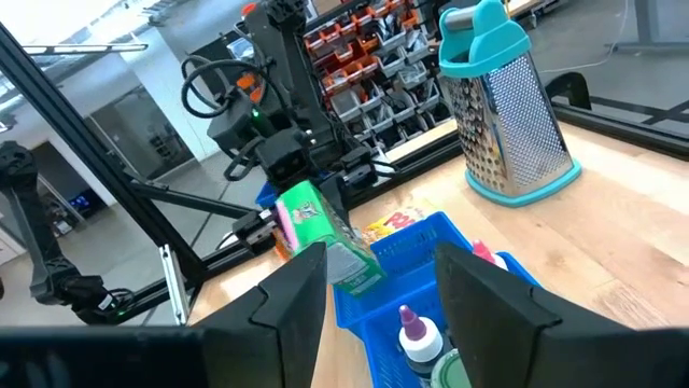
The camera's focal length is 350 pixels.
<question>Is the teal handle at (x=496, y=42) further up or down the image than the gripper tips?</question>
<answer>In the image, the teal handle at (x=496, y=42) appears further up.</answer>
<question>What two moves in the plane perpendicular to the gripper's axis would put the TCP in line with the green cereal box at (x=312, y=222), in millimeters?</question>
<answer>The alignment correction needed for the green cereal box at (x=312, y=222) in the gripper's own frame is 39 mm left and 68 mm down.</answer>
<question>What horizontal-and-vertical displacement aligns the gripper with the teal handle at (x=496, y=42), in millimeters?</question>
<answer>154 mm right and 80 mm up to line up with the teal handle at (x=496, y=42).</answer>
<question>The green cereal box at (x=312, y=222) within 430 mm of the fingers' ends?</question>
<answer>yes</answer>
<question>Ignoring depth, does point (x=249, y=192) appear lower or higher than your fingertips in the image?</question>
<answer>In the image, point (x=249, y=192) appears higher than the fingertips.</answer>
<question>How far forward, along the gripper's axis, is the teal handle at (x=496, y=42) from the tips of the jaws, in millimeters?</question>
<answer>Roughly 318 mm ahead of the tips.</answer>
